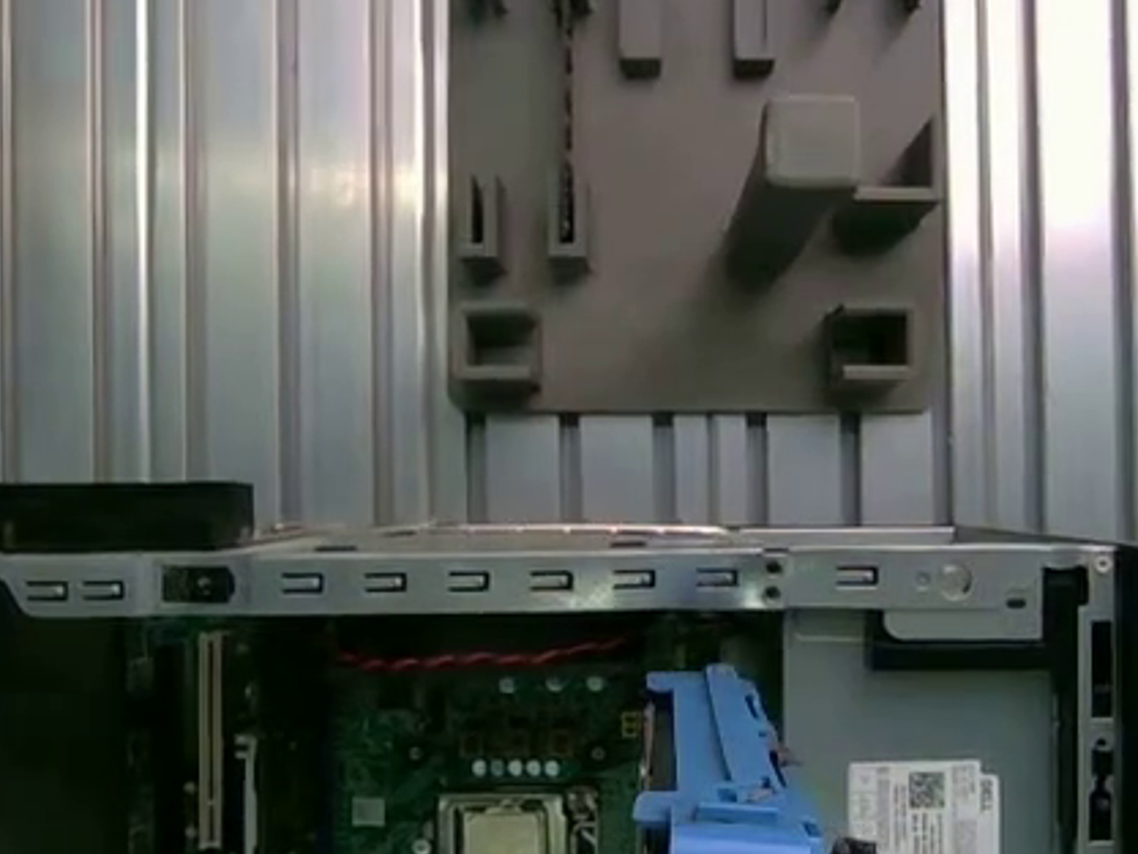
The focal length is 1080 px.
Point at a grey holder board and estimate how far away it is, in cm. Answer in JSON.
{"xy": [697, 186], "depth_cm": 44.9}
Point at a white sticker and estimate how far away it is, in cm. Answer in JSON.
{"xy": [926, 814], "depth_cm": 30.3}
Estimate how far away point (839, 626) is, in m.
0.302
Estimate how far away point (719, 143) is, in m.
0.449
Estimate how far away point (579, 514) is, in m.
0.455
